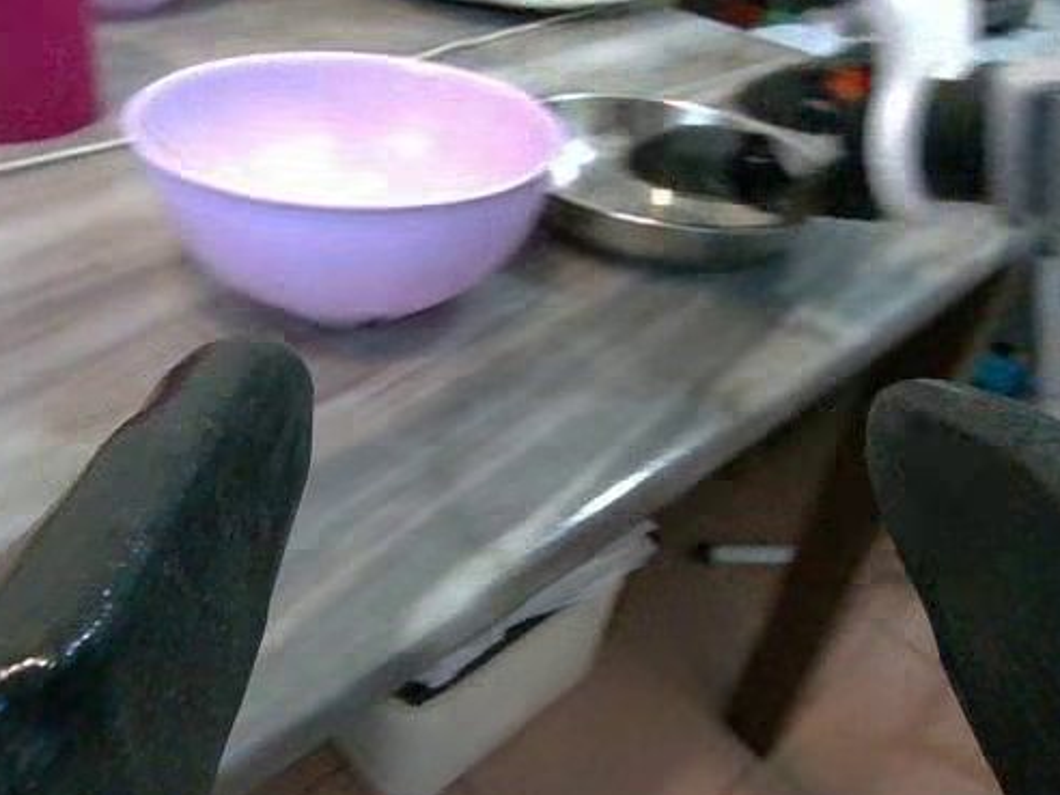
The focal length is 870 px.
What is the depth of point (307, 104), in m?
0.344
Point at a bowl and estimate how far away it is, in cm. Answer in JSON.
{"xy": [343, 173], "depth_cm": 35.0}
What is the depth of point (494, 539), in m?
0.227
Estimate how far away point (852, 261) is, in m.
0.379
